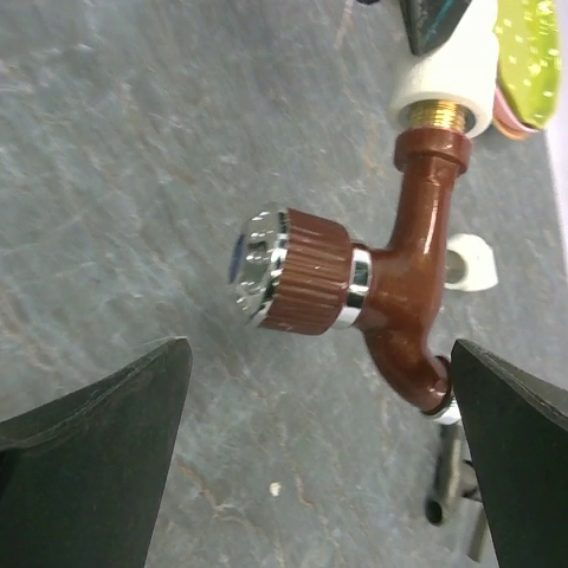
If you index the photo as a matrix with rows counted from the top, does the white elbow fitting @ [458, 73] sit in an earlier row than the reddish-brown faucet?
yes
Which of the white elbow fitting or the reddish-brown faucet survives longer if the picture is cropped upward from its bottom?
the white elbow fitting
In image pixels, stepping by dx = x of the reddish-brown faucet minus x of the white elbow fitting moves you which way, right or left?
left
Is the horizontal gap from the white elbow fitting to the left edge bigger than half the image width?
yes
